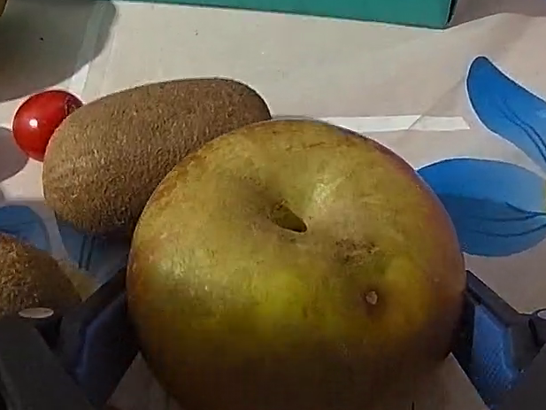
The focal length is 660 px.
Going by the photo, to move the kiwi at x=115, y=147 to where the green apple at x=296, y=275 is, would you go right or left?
right
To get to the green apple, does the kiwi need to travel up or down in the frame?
down
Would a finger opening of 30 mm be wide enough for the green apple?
nope
